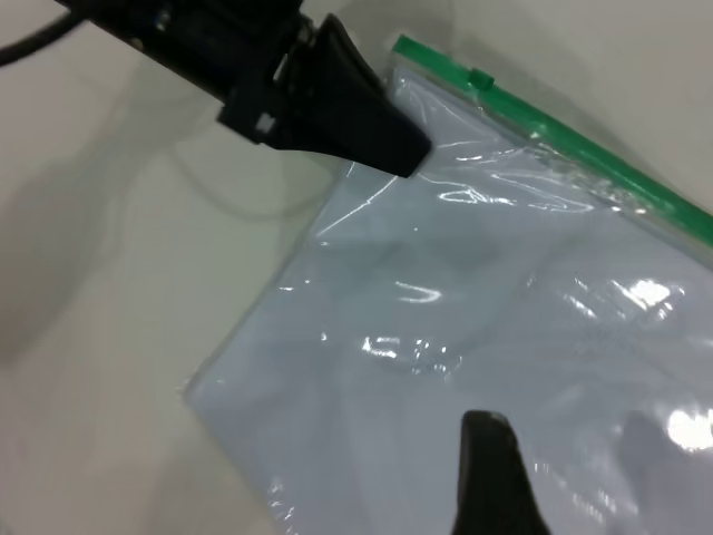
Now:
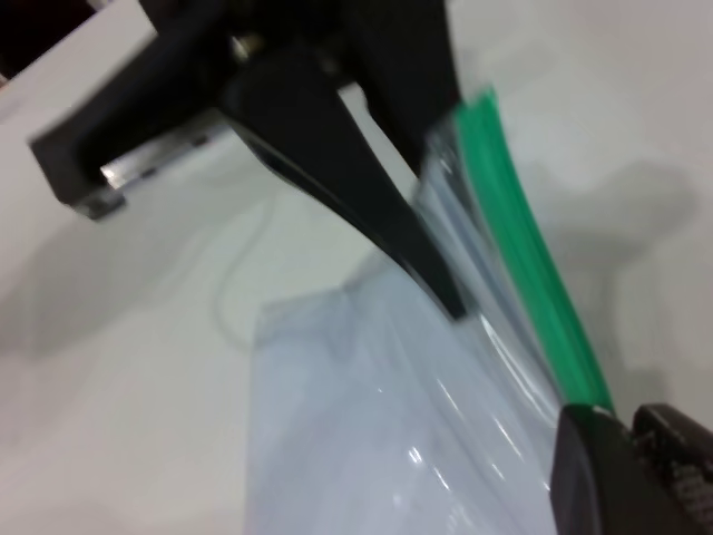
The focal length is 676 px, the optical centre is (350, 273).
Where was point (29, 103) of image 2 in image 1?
out of view
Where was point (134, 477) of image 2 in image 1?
[166, 425]
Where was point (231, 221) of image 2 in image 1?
[161, 192]
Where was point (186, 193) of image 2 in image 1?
[108, 182]
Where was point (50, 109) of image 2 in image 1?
out of view
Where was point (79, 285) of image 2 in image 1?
[41, 297]
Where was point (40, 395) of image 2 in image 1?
[48, 399]
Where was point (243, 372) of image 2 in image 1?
[226, 308]
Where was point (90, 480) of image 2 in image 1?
[128, 445]
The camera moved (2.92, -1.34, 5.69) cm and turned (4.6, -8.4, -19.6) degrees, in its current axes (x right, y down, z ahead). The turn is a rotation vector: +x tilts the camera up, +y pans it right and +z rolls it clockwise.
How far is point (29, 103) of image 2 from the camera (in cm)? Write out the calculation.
Match in image 1: out of view, so can't triangulate
Estimated depth ≈ 57.1 cm
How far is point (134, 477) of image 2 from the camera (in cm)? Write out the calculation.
Match in image 1: (166, 425)
Lens distortion: small
Corrected for the turn = (166, 425) rotated by (-4.6, 8.4, 19.6) degrees = (217, 423)
Shift in x = 217 − 134 = 83 px
Pixels from centre = 217 − 350 = -133 px
Depth = (focal length × move right − pixels from centre × move ahead) / shift = (676 × 2.92 − (-133) × 5.69) / 83 = (1973.92 − (-756.77)) / 83 = 2730.69 / 83 = 32.9 cm
